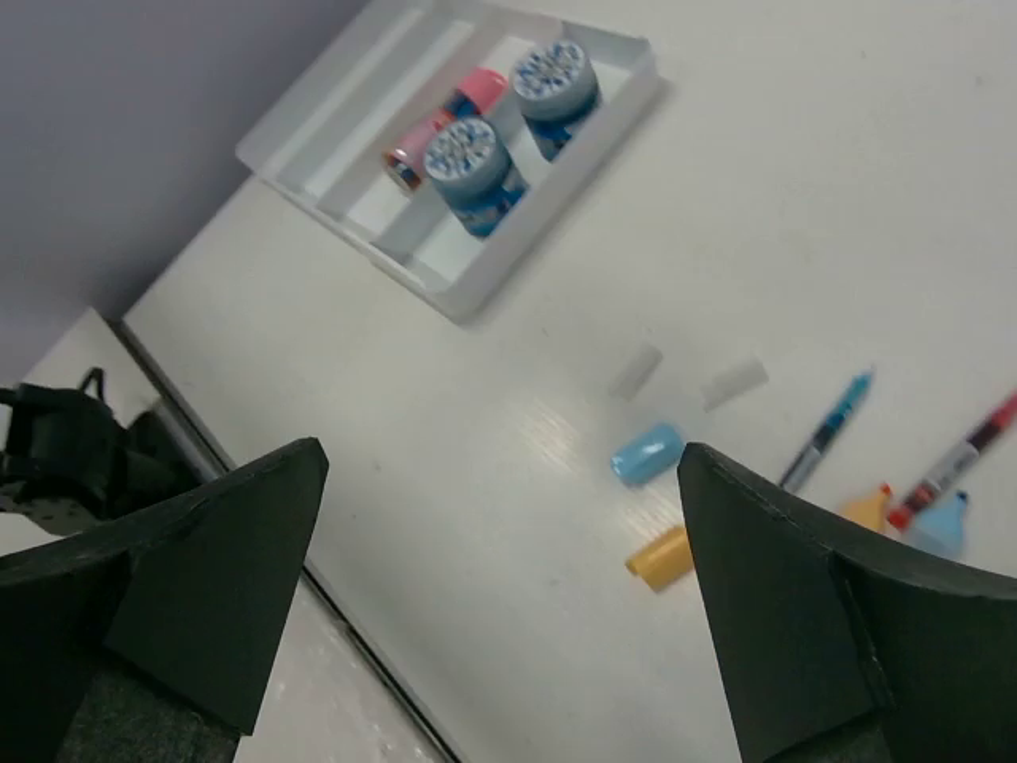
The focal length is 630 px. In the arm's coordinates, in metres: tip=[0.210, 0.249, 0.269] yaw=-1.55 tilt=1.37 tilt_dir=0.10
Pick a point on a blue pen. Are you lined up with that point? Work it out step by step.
Blue pen: at (817, 445)
Where the gripper would land if lowered straight down: (678, 602)
Error right in the image ≈ 0.089 m
Error up in the image ≈ 0.079 m
Image right, in the arm's axes = (cos(yaw), sin(yaw)) = (cos(-1.55), sin(-1.55)) = (0.021, -1.000)
Image up, in the arm's axes = (-sin(yaw), cos(yaw)) = (1.000, 0.021)
Move = error right × image right + error up × image up = 0.089 × (0.021, -1.000) + 0.079 × (1.000, 0.021) = (0.081, -0.087) m
New position = tip + move = (0.210, 0.249) + (0.081, -0.087) = (0.291, 0.162) m
Length of the move = √(0.081² + (-0.087)²) = 0.119 m
Lined up (within 0.02 m)? 0.119 ≥ 0.02, so no
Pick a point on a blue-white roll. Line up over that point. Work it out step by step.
Blue-white roll: at (467, 162)
Where the gripper would land if lowered straight down: (678, 602)
Error right in the image ≈ -0.106 m
Error up in the image ≈ 0.302 m
Image right, in the arm's axes = (cos(yaw), sin(yaw)) = (cos(-1.55), sin(-1.55)) = (0.021, -1.000)
Image up, in the arm's axes = (-sin(yaw), cos(yaw)) = (1.000, 0.021)
Move = error right × image right + error up × image up = -0.106 × (0.021, -1.000) + 0.302 × (1.000, 0.021) = (0.300, 0.112) m
New position = tip + move = (0.210, 0.249) + (0.300, 0.112) = (0.510, 0.361) m
Length of the move = √(0.300² + 0.112²) = 0.320 m
Lined up already (within 0.02 m)? 0.320 ≥ 0.02, so no
